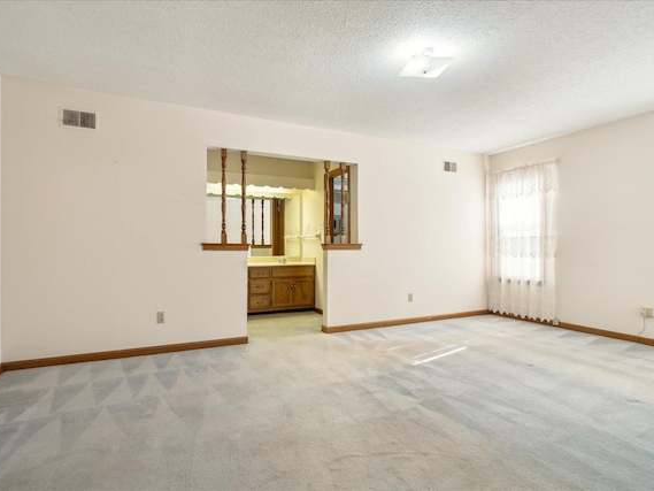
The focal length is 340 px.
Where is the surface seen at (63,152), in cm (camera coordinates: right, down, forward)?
(-243, -86, 306)

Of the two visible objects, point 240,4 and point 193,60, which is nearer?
point 240,4

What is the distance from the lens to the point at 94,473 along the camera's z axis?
1.57 metres

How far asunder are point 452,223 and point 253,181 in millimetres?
3172

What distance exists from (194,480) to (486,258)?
5225 mm

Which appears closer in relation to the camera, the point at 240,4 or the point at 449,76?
the point at 240,4

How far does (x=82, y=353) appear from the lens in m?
3.09

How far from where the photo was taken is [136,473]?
5.16ft

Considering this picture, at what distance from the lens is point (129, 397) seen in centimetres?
238

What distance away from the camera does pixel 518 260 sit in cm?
511

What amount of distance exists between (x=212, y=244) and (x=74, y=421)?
197 cm

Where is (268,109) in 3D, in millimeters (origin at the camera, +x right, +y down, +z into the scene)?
(-638, -1466, 3669)

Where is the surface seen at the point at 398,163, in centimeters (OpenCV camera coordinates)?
(99, -115, 484)

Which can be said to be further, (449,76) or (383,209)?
(383,209)

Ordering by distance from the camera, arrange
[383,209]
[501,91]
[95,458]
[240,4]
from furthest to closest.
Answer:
[383,209] → [501,91] → [240,4] → [95,458]

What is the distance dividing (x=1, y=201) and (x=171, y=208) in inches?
53.5

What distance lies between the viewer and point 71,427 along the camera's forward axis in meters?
1.96

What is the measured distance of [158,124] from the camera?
3437mm

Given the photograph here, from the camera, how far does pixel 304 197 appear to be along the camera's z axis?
6.09 meters

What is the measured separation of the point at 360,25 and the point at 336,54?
0.37 metres

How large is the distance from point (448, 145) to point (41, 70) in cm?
478

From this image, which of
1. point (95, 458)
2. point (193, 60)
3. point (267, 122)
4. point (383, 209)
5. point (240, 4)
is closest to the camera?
point (95, 458)

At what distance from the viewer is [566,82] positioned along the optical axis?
312 cm
